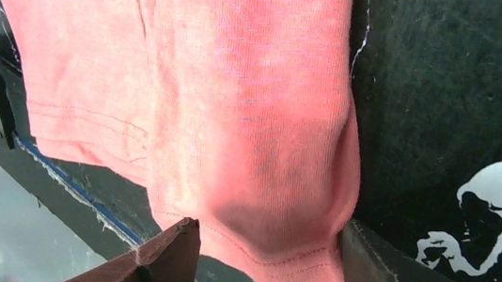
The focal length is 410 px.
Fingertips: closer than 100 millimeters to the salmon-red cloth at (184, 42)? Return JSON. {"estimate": true}
